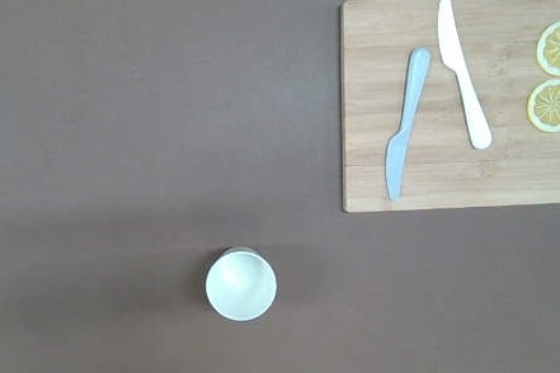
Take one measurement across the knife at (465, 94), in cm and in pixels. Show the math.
Physical size ≈ 17.2 cm
Edge pixels: (439, 6), (482, 149)
Size in the image = √((482 - 439)² + (149 - 6)²) = 149 px
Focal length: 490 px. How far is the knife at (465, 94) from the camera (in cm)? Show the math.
Depth = focal length × physical size / size in the image = 490 × 17.2 / 149 = 56.6 cm
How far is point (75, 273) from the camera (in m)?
0.614
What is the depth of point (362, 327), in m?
0.626
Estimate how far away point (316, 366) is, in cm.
63.5
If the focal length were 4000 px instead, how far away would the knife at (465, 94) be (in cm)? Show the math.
Depth = focal length × physical size / size in the image = 4000 × 17.2 / 149 = 461.7 cm
